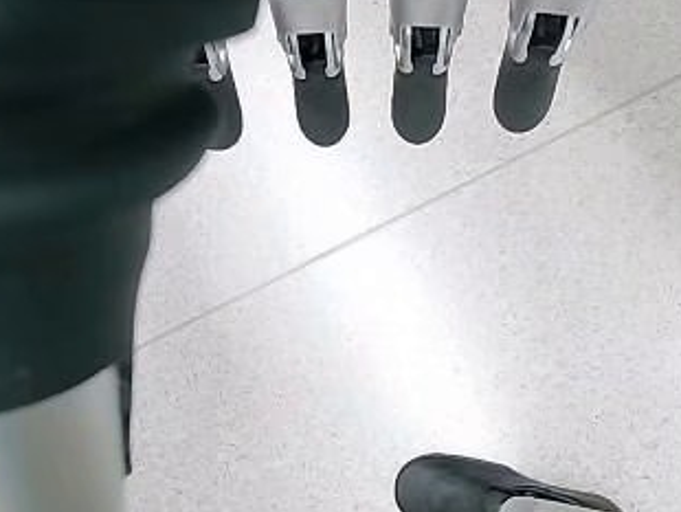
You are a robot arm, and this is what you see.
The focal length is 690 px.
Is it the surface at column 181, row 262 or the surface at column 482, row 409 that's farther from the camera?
The surface at column 181, row 262
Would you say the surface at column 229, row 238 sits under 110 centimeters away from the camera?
Yes
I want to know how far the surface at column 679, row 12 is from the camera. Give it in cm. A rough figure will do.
68 centimeters
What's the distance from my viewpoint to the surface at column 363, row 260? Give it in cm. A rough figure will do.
68 centimeters
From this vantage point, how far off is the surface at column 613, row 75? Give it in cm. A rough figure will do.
67 centimeters
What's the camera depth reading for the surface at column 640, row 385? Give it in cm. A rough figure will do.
59 centimeters
